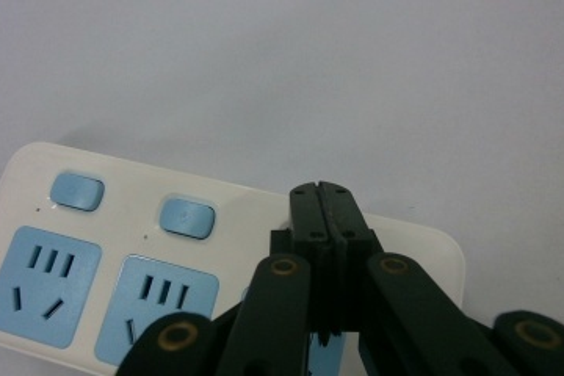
[request] Quick check: width of the blue switch at pixel <75, 191> in centimetres? Just the number.
[reply] 1.1
[request] How far do you reckon the blue switch at pixel <75, 191> is from the power strip at pixel <119, 242> in centimetres? Just the number.
[reply] 2.5
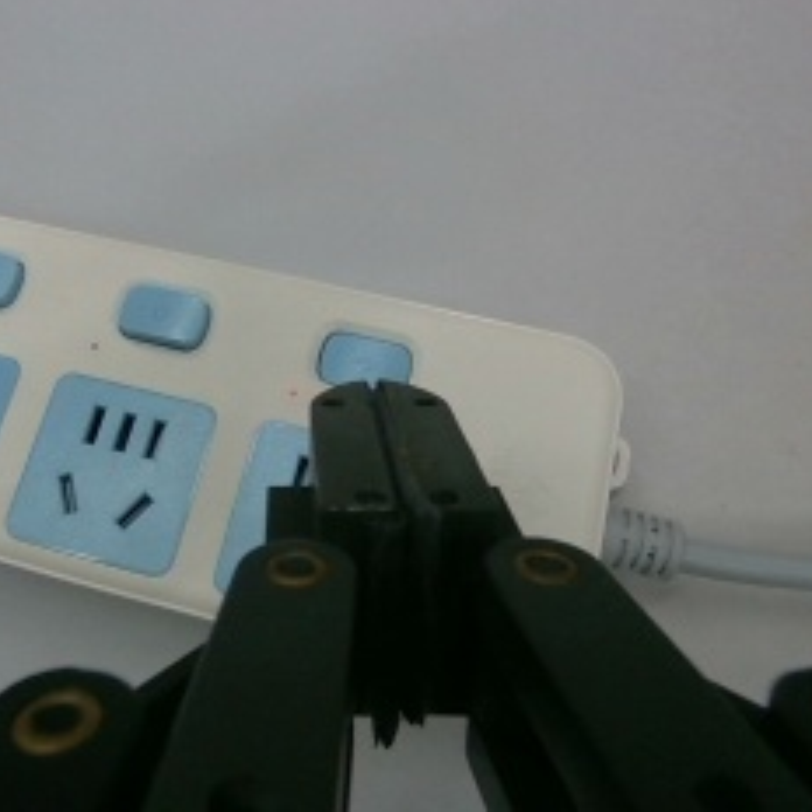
[request] How far do you reckon the blue switch at pixel <166, 320> is from the power strip at pixel <57, 383> in centimetres? Just the number.
[reply] 2.5
